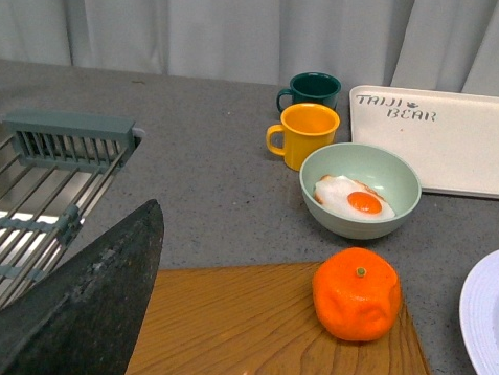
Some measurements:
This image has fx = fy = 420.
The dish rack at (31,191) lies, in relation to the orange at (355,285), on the left side of it in the image.
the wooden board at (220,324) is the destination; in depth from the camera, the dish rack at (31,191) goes closer
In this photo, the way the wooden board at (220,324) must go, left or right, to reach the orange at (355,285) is right.
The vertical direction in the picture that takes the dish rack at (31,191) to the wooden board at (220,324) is down.
